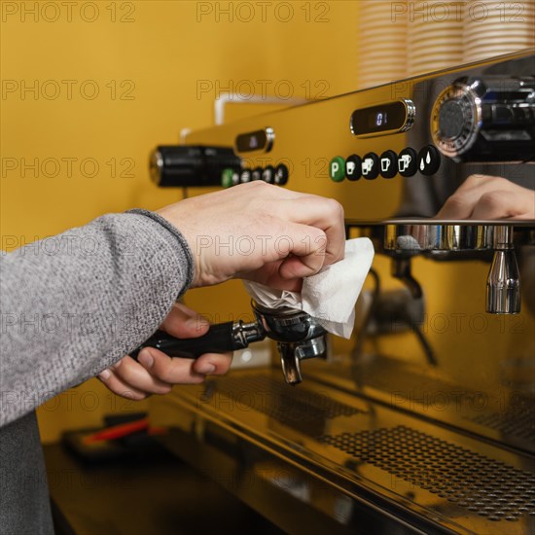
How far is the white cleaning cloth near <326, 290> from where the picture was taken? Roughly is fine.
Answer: ~95 cm
